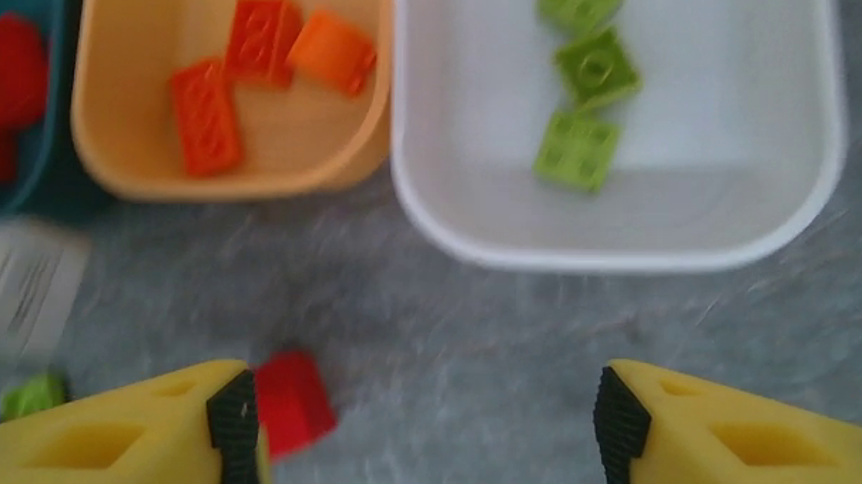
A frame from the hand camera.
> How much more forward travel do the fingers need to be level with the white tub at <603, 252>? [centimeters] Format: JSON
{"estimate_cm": 10.1}
